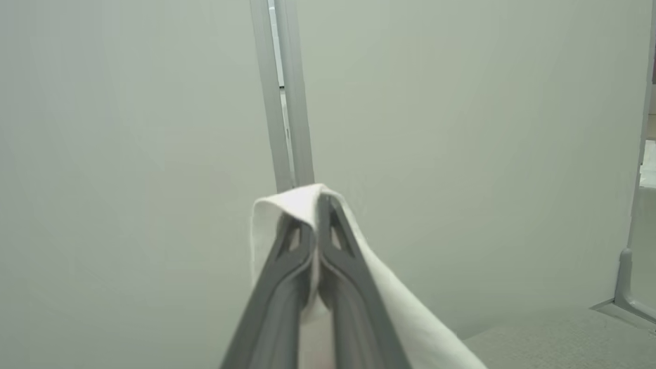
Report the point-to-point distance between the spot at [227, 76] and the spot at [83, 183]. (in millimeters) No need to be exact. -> 291 mm
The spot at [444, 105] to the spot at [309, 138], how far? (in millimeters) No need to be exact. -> 293 mm
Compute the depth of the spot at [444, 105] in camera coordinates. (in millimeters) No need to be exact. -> 714 mm
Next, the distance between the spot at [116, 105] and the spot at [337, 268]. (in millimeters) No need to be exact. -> 565 mm
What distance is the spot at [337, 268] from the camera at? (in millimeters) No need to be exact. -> 80 mm
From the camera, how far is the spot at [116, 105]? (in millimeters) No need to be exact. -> 512 mm
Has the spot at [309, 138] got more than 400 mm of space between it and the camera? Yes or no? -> yes
